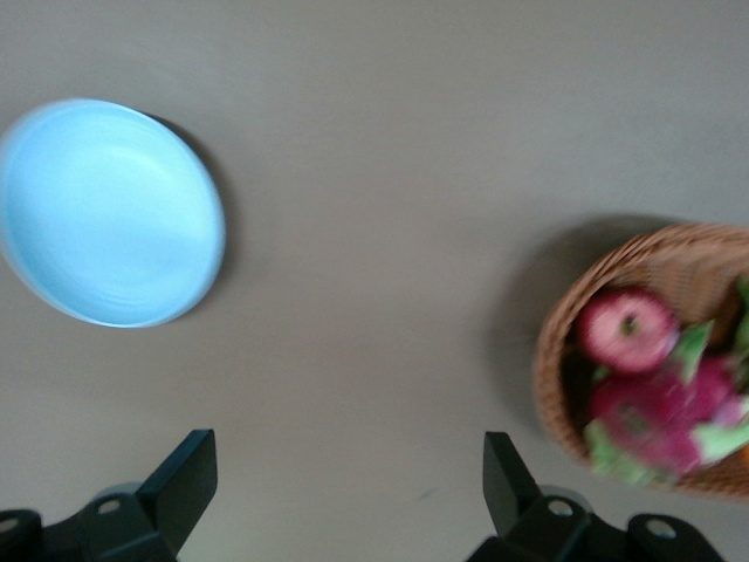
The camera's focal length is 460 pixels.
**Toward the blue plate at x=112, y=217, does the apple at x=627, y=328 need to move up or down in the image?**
up

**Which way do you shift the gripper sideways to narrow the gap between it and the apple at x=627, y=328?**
right

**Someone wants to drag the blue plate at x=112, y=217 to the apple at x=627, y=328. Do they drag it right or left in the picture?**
right

